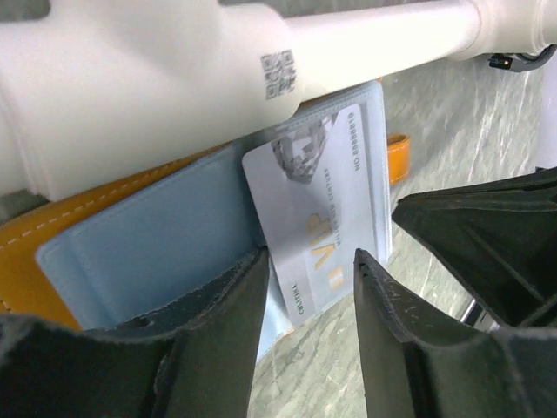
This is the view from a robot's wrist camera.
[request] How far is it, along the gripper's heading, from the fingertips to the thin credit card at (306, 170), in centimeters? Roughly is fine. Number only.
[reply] 2
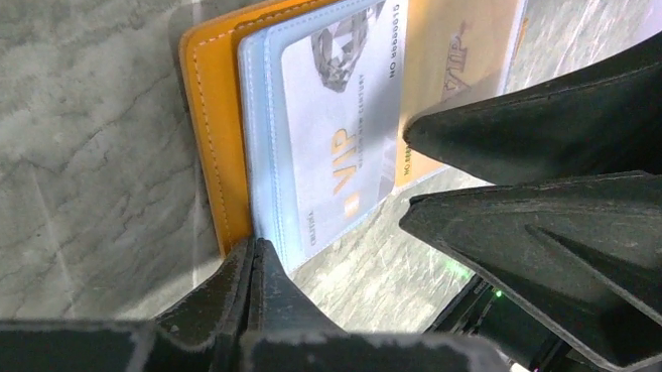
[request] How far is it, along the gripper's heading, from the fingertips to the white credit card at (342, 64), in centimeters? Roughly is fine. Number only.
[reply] 4
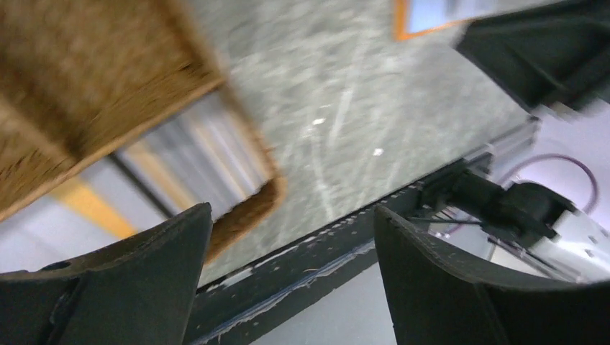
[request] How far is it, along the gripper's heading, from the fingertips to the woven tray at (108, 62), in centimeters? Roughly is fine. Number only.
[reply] 9
